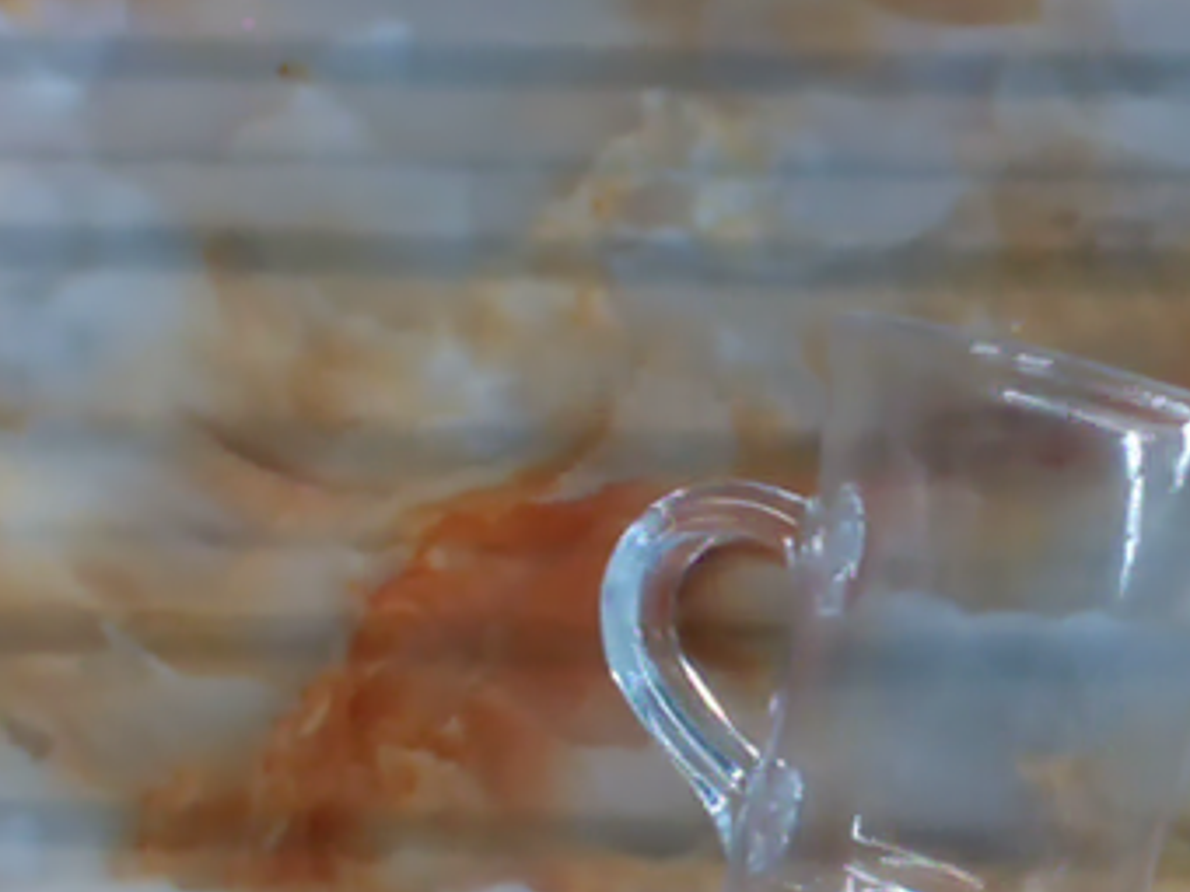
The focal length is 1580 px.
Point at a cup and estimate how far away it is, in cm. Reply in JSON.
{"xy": [1034, 543], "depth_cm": 32.8}
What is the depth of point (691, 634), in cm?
32.8
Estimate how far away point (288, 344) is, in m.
0.332
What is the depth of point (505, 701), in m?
0.329
